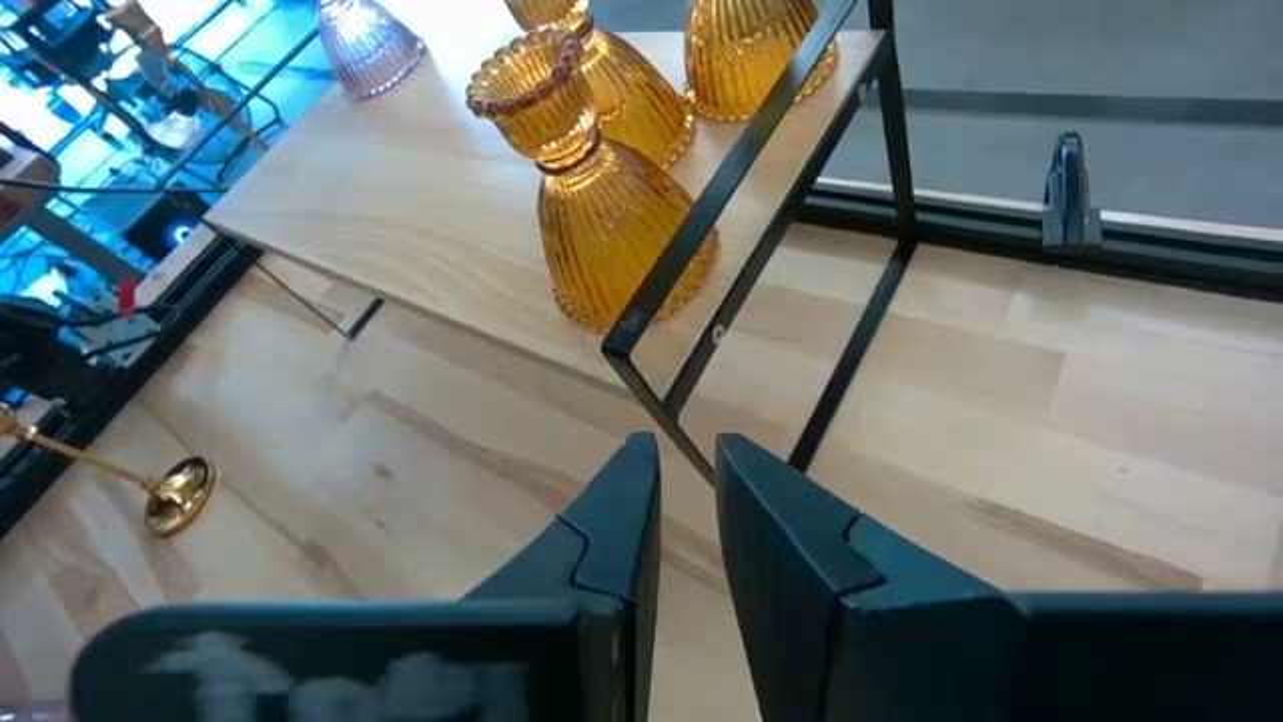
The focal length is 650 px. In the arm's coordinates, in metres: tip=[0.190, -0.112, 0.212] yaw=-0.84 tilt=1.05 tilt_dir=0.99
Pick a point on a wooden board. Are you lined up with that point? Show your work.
Wooden board: at (389, 197)
Spot straight below the gripper: (882, 686)
Offset right in the picture ≈ -0.195 m
Offset up in the picture ≈ 0.238 m
Picture right, in the arm's axes = (cos(yaw), sin(yaw)) = (cos(-0.84), sin(-0.84)) = (0.667, -0.745)
Picture up, in the arm's axes = (-sin(yaw), cos(yaw)) = (0.745, 0.667)
Move = offset right × picture right + offset up × picture up = -0.195 × (0.667, -0.745) + 0.238 × (0.745, 0.667) = (0.047, 0.304) m
New position = tip + move = (0.190, -0.112) + (0.047, 0.304) = (0.237, 0.192) m
Distance to move = √(0.047² + 0.304²) = 0.308 m
Lined up (within 0.02 m)? 0.308 ≥ 0.02, so no
